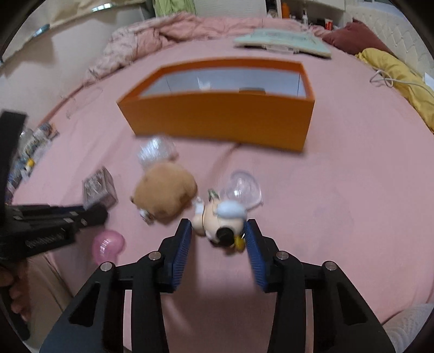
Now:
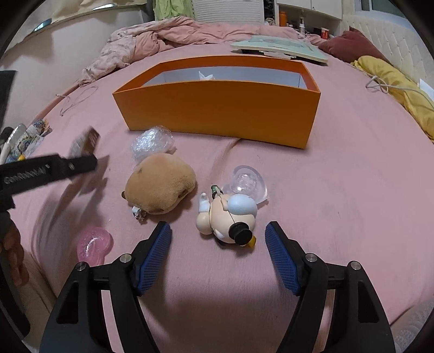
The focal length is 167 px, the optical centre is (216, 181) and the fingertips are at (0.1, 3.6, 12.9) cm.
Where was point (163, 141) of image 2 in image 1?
[166, 151]
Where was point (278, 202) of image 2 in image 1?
[272, 204]
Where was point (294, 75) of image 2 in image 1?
[294, 76]
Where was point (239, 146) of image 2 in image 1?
[237, 150]
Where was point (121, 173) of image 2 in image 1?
[129, 178]
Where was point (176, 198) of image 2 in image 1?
[178, 202]
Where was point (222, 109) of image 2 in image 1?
[220, 117]
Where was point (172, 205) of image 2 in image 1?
[174, 207]
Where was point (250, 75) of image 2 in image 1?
[250, 77]
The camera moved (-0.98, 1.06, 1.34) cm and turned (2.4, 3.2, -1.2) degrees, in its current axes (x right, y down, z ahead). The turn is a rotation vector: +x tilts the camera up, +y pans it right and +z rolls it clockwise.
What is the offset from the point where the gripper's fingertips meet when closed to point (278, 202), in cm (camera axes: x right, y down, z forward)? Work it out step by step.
In image 1: (272, 204)
Lens distortion: too large to triangulate
Estimated depth ≈ 12.4 cm
Right of the camera ≈ 4.9 cm
Down from the camera ≈ 1.6 cm
From the fingertips = (right, down, depth) − fingertips = (4.9, 1.6, 12.4) − (0.1, 3.6, 12.9) = (4.8, -2.0, -0.5) cm
Between the fingers? no
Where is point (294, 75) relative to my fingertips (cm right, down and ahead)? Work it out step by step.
In image 1: (294, 76)
Lens distortion: too large to triangulate
Estimated depth ≈ 19.2 cm
Right of the camera ≈ 11.6 cm
Down from the camera ≈ -15.7 cm
From the fingertips = (right, down, depth) − fingertips = (11.6, -15.7, 19.2) − (0.1, 3.6, 12.9) = (11.5, -19.3, 6.3) cm
Between the fingers? no
